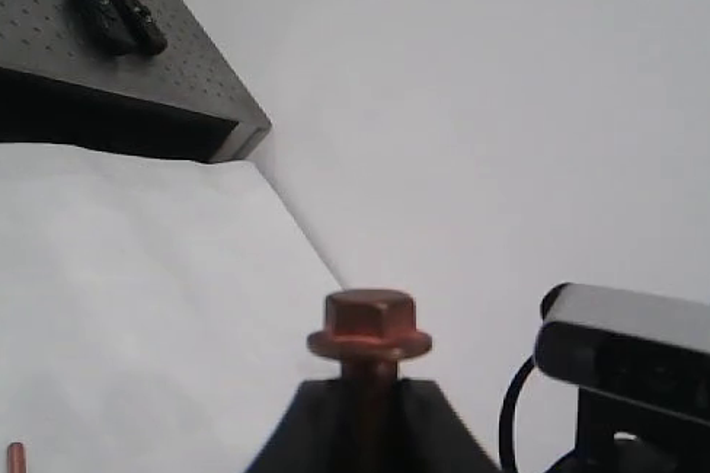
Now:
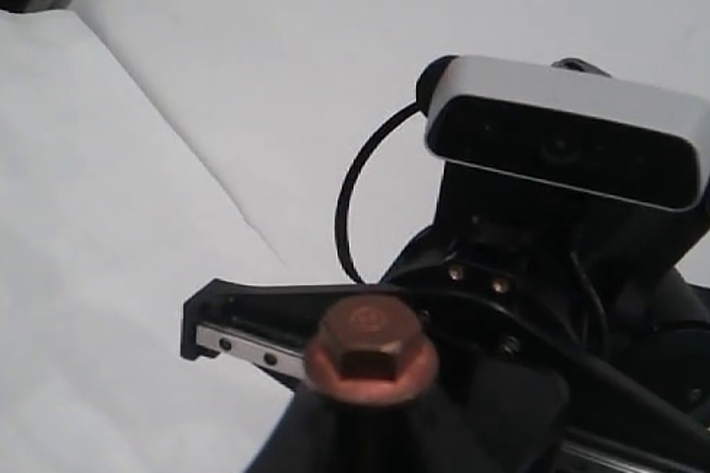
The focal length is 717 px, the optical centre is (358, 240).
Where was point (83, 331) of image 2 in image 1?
[234, 461]
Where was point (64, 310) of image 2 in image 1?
[219, 439]
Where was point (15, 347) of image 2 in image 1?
[174, 471]
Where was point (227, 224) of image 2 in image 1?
hidden
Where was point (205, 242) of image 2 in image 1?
hidden
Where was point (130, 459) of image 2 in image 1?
out of view
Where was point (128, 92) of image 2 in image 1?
[290, 234]
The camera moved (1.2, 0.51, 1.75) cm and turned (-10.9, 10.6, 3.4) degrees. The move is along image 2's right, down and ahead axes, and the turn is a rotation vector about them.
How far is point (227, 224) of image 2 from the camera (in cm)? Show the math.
In image 1: hidden, so can't triangulate
Estimated depth ≈ 78.9 cm
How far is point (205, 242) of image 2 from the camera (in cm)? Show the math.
In image 1: hidden, so can't triangulate
Estimated depth ≈ 73.6 cm
